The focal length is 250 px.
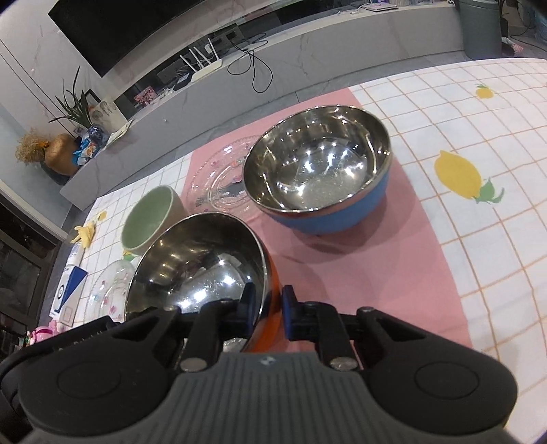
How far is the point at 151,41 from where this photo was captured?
1.06 metres

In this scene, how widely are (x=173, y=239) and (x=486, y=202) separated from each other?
27.0cm

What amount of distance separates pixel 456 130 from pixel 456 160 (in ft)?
0.17

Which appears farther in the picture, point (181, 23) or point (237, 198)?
point (181, 23)

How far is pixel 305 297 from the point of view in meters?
0.20

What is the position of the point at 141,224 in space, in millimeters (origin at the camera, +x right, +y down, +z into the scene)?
(-173, -8, 315)

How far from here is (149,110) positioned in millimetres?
1250

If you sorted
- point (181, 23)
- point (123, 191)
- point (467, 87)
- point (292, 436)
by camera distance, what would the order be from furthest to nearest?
point (181, 23) > point (123, 191) > point (467, 87) > point (292, 436)

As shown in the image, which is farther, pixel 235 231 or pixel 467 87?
pixel 467 87

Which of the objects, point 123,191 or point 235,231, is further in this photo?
point 123,191

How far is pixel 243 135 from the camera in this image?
38.5 cm

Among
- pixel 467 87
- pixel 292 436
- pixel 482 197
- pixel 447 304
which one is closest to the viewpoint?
pixel 292 436

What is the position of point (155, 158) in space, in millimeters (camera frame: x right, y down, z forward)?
(-732, -460, 1483)

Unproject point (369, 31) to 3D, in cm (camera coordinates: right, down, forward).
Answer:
(48.9, -96.9, 90.0)

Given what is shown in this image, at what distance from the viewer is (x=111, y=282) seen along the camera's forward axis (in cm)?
33.1

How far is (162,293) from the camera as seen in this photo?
18.3cm

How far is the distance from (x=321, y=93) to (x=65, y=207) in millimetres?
2269

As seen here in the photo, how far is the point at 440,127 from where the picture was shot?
229 millimetres

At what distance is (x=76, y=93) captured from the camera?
1.18 metres

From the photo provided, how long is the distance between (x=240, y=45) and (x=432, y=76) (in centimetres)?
122.8

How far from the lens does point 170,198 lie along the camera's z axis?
0.30 m

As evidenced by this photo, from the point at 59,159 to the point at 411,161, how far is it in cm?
211.6

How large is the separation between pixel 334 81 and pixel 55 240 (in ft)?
8.25
